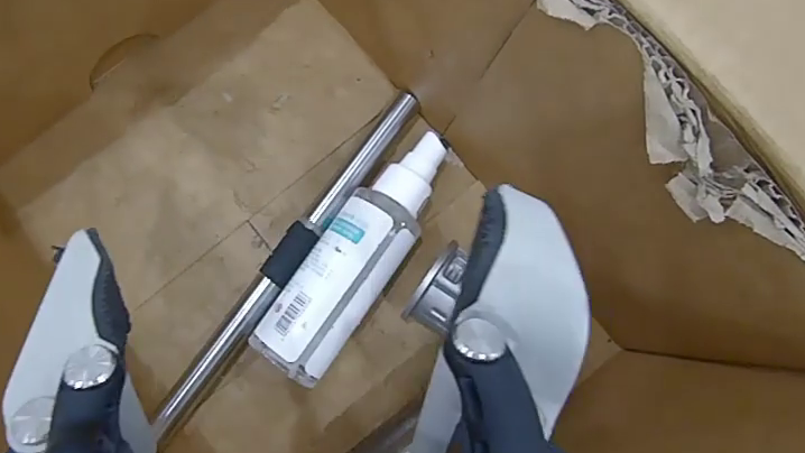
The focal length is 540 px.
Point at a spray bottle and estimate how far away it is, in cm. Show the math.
Position in the image: (361, 250)
Endpoints: (280, 367), (438, 137)
Apparent size = √((438 - 280)² + (367 - 137)²) = 279 px
Real size ≈ 13.5 cm
Depth = focal length × real size / apparent size = 540 × 13.5 / 279 = 26.1 cm
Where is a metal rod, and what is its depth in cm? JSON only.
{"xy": [251, 307], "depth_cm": 27.4}
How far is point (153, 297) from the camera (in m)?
0.287
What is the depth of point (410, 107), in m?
0.288
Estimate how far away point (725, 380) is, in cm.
18.1
